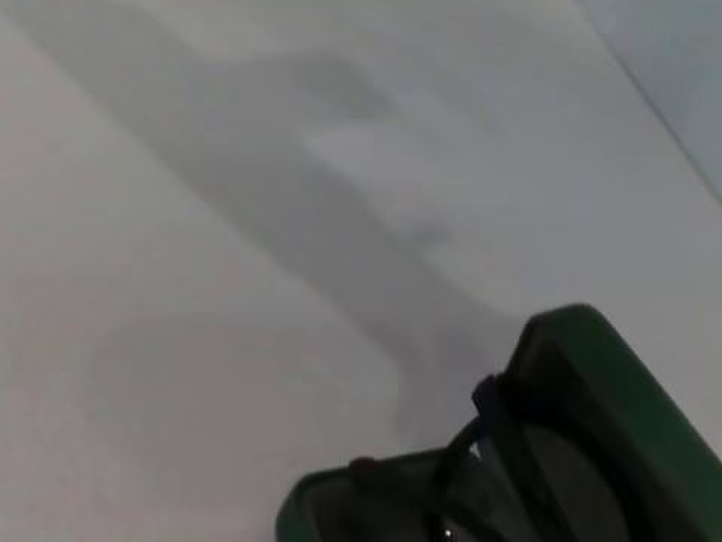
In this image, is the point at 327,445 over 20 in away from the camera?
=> Nope
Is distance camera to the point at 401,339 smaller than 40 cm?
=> Yep
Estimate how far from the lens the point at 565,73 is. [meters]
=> 0.512 m
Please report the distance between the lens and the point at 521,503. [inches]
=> 8.7 in
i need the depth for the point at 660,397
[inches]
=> 7.9 in
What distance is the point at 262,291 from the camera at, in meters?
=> 0.286 m
